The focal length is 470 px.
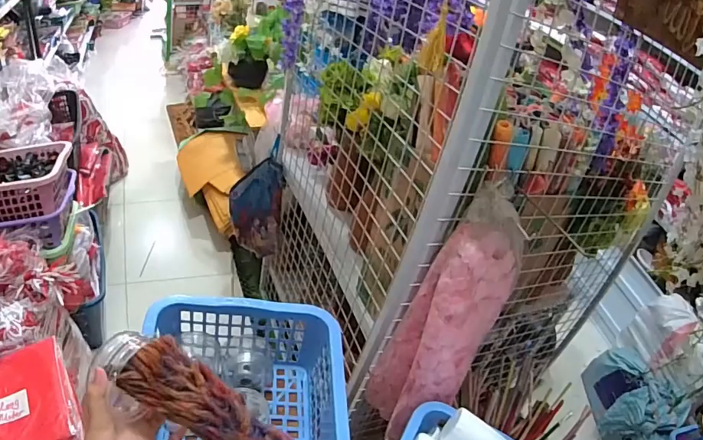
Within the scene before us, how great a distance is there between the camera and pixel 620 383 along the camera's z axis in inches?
71.12

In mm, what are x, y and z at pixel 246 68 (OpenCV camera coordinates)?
(-419, -657, 1908)

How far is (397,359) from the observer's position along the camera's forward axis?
0.899 meters

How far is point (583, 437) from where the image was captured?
4.753 ft

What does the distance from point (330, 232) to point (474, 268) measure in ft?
1.877

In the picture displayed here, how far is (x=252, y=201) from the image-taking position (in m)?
1.578

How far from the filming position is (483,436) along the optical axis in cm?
71.1

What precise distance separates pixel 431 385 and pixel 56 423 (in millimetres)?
641

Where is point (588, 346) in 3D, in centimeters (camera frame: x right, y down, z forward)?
(130.0, 60.5, 222.2)

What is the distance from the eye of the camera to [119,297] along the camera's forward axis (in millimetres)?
1736

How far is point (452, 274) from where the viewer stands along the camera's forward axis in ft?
2.421

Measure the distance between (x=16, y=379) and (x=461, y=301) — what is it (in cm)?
72.2

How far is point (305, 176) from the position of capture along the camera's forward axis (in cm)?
139.9

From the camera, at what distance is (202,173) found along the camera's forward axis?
2159 mm

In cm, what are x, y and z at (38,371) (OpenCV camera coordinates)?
(-46.7, 22.3, 56.6)
